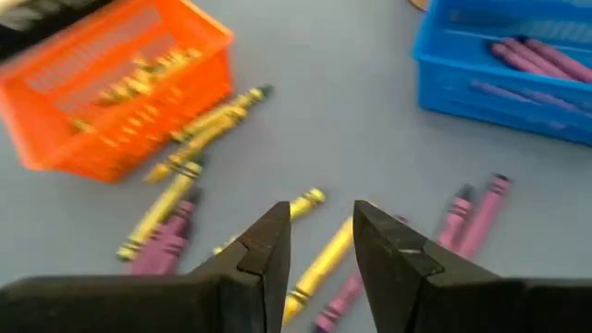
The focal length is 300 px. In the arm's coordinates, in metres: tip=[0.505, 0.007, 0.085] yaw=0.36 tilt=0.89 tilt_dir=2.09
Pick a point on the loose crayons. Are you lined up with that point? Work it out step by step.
Loose crayons: at (331, 256)
Where the gripper would land if it went straight down: (337, 263)
Error right in the image ≈ -0.003 m
Error up in the image ≈ 0.003 m
Image right, in the arm's axes = (cos(yaw), sin(yaw)) = (cos(0.36), sin(0.36)) = (0.936, 0.352)
Image up, in the arm's axes = (-sin(yaw), cos(yaw)) = (-0.352, 0.936)
Move = error right × image right + error up × image up = -0.003 × (0.936, 0.352) + 0.003 × (-0.352, 0.936) = (-0.004, 0.002) m
Goal = tip + move = (0.505, 0.007) + (-0.004, 0.002) = (0.501, 0.009) m
Length of the move = √((-0.004)² + 0.002²) = 0.004 m
Lined up (within 0.02 m)? 0.004 < 0.02, so yes
